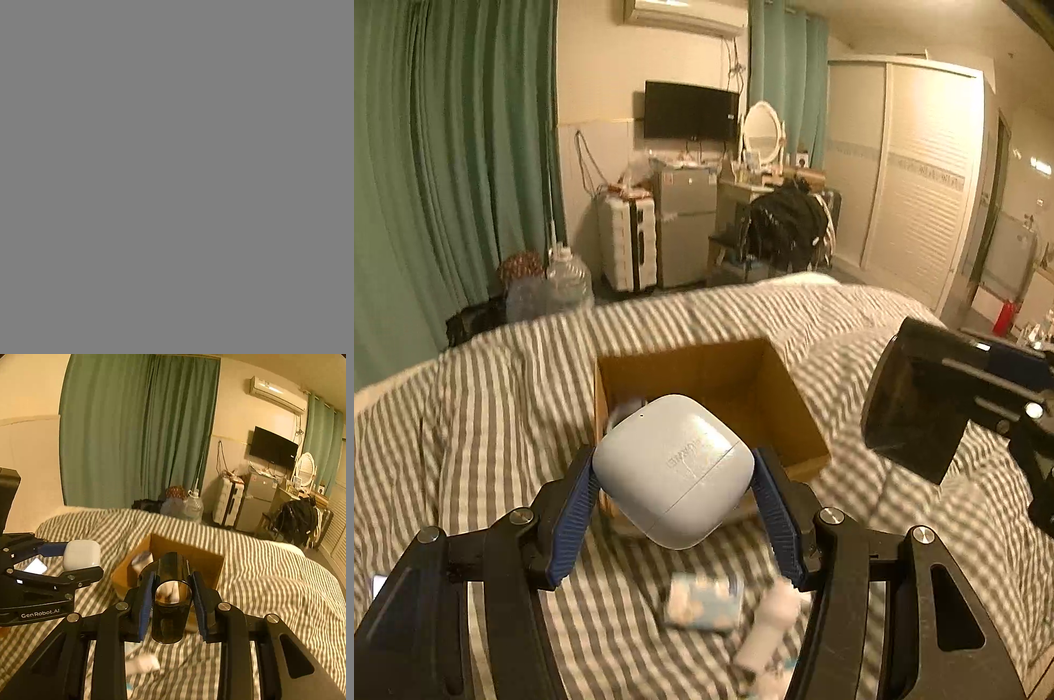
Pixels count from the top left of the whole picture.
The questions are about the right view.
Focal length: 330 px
### Estimate how far the white bottle seen at (769, 630) lies from the suitcase seen at (629, 248) in the physical scene. [m] No need to be exact. Return JSON.
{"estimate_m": 1.93}

### Give me the range from the camera to the suitcase seen at (629, 248). [m] No need to be exact. Return JSON.
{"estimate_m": 1.87}

### The open cardboard box seen at (742, 377) — depth? [m] No need to be exact. Return JSON.
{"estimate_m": 0.45}

### What's the distance to the white earbud case seen at (672, 469) from the camera position? [m] No need to be exact. Return JSON.
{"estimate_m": 0.10}

### Can you estimate how far the white earbud case seen at (672, 469) is from the open cardboard box seen at (742, 377)? [m] No need to be exact. Return JSON.
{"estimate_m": 0.35}

